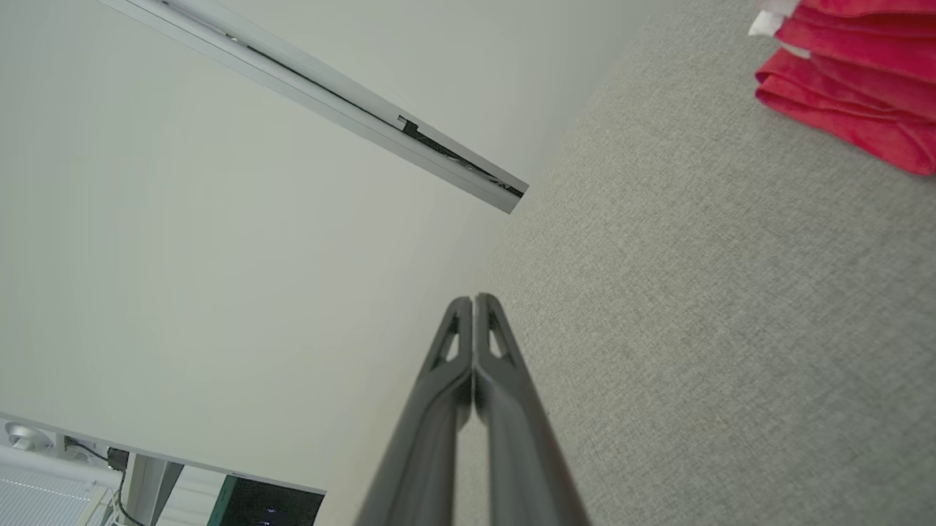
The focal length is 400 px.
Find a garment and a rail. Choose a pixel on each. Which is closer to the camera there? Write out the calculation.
Garment: at (873, 77), depth ≈ 13.0 cm
Rail: at (275, 78), depth ≈ 60.4 cm
Comparison: 13.0 < 60.4
Answer: garment
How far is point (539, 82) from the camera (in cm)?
63.9
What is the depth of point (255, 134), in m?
0.637
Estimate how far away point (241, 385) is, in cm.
87.9
